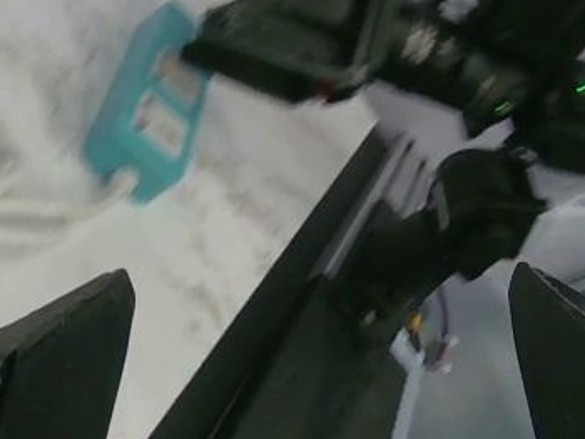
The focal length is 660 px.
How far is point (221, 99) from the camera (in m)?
0.508
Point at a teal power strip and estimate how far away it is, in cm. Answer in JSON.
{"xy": [142, 132], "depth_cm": 35.7}
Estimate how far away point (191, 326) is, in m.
0.364
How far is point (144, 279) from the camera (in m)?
0.351
